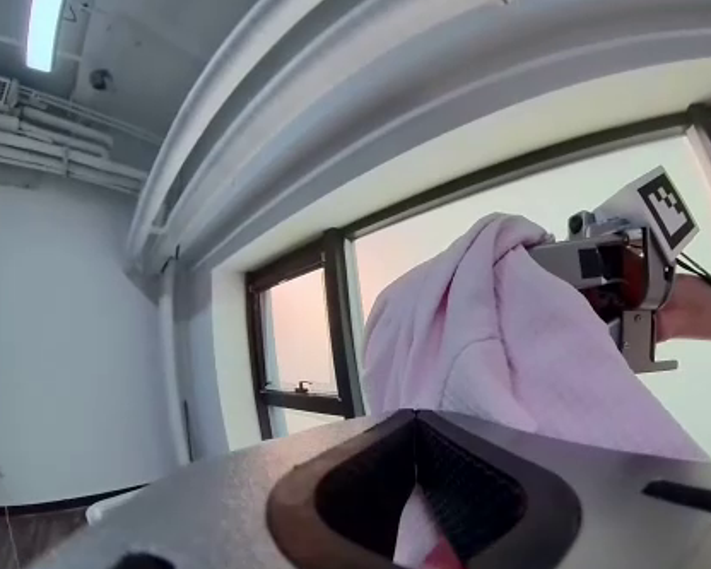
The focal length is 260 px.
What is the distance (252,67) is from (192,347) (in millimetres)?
2144

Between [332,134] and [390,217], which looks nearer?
[332,134]

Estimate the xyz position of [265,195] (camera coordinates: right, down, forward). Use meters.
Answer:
(-0.482, -0.463, 1.336)

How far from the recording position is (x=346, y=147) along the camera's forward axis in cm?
97.5

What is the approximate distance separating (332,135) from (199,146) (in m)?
0.677

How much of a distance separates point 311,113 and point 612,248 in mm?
994

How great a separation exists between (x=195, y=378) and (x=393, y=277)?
192.0cm

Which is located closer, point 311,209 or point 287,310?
point 311,209

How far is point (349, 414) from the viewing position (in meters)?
1.201

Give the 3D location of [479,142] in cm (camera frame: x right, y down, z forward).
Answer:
(39.4, -48.1, 72.6)

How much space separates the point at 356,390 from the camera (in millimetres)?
1203

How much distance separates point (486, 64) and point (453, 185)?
1.578ft

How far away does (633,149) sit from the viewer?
529mm

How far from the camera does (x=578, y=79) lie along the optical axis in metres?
0.426

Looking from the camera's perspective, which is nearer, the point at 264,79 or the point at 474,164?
the point at 264,79

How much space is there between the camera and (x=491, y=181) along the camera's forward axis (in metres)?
0.888

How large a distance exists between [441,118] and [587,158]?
57.7 cm

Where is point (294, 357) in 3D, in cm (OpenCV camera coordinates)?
(-39.3, 46.3, 163.1)

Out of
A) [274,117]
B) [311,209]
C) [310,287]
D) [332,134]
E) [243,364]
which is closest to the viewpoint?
[274,117]

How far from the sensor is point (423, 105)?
75.3 cm

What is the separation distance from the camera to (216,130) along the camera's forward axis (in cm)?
95.6

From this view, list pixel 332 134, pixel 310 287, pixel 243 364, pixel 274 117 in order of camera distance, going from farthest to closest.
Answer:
pixel 243 364
pixel 310 287
pixel 332 134
pixel 274 117

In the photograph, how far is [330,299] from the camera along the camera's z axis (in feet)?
4.336
